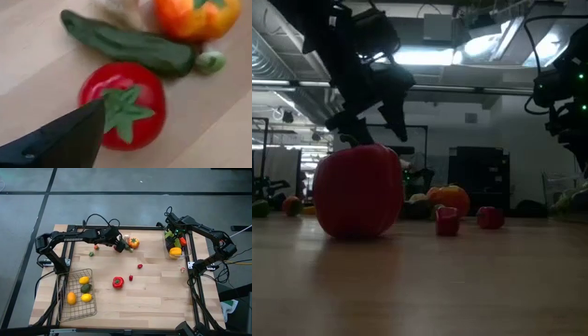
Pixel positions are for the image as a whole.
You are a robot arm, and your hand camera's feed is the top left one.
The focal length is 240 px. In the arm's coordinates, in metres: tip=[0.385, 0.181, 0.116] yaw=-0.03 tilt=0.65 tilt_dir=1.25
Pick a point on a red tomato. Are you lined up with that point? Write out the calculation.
Red tomato: pixel (122, 104)
Where the gripper would land if lowered vertically: (149, 119)
Offset right in the picture ≈ -0.019 m
Offset up in the picture ≈ 0.009 m
Picture right, in the arm's axes = (cos(yaw), sin(yaw)) = (cos(-0.03), sin(-0.03)) = (1.000, -0.030)
Picture up, in the arm's axes = (-sin(yaw), cos(yaw)) = (0.030, 1.000)
Move = offset right × picture right + offset up × picture up = -0.019 × (1.000, -0.030) + 0.009 × (0.030, 1.000) = (-0.019, 0.010) m
Target = tip + move = (0.385, 0.181) + (-0.019, 0.010) = (0.366, 0.191) m
Length of the move = √((-0.019)² + 0.010²) = 0.021 m
Lined up (within 0.02 m)? 0.021 ≥ 0.02, so no
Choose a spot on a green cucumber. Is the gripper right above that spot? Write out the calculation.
Green cucumber: pixel (126, 44)
Where the gripper would land if lowered vertically: (149, 119)
Offset right in the picture ≈ -0.016 m
Offset up in the picture ≈ 0.065 m
Picture right, in the arm's axes = (cos(yaw), sin(yaw)) = (cos(-0.03), sin(-0.03)) = (1.000, -0.030)
Picture up, in the arm's axes = (-sin(yaw), cos(yaw)) = (0.030, 1.000)
Move = offset right × picture right + offset up × picture up = -0.016 × (1.000, -0.030) + 0.065 × (0.030, 1.000) = (-0.014, 0.065) m
Target = tip + move = (0.385, 0.181) + (-0.014, 0.065) = (0.371, 0.246) m
Length of the move = √((-0.014)² + 0.065²) = 0.066 m
Lined up (within 0.02 m)? 0.066 ≥ 0.02, so no
